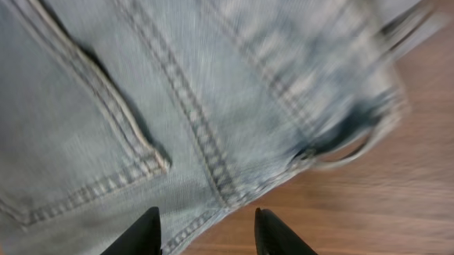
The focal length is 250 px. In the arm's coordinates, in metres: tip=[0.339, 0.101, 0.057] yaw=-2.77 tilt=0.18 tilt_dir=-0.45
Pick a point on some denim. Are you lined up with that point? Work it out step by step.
Denim: pixel (161, 97)
Spot straight below the gripper: (228, 149)
Offset right in the image: about -0.042 m
Offset up in the image: about 0.032 m
Image right, in the arm's axes = (cos(yaw), sin(yaw)) = (cos(-2.77), sin(-2.77)) = (-0.932, -0.363)
Image up, in the arm's axes = (-sin(yaw), cos(yaw)) = (0.363, -0.932)
Move = offset right * image right + offset up * image up = -0.042 * (-0.932, -0.363) + 0.032 * (0.363, -0.932) = (0.051, -0.015) m
Target = tip + move = (0.339, 0.101) + (0.051, -0.015) = (0.390, 0.086) m
Length of the move = sqrt(0.051^2 + (-0.015)^2) = 0.053 m
Lined up (within 0.02 m)? 0.053 >= 0.02, so no
